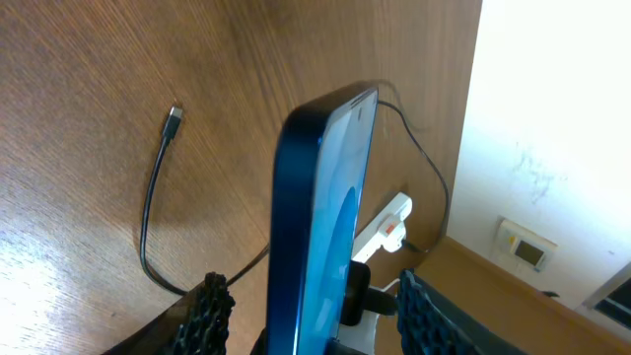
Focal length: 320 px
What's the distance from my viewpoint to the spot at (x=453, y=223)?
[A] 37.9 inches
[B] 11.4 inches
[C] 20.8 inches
A
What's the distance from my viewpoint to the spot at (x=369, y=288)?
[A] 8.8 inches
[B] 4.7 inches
A
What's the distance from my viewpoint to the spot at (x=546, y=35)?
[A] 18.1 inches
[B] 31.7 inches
A
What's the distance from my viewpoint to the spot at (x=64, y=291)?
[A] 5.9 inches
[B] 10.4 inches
B
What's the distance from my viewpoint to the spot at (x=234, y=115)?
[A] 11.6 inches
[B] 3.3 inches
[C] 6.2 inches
A
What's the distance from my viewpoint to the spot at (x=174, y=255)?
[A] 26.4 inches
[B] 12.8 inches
B
